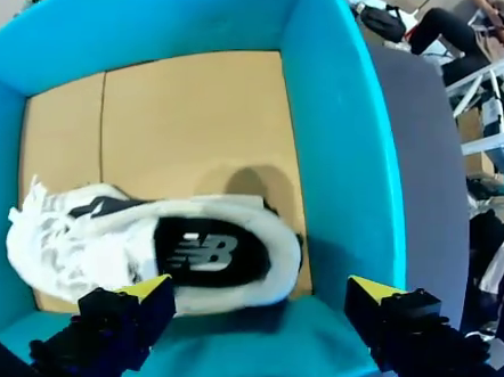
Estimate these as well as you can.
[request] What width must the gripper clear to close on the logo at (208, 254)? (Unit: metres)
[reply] Approximately 0.025 m
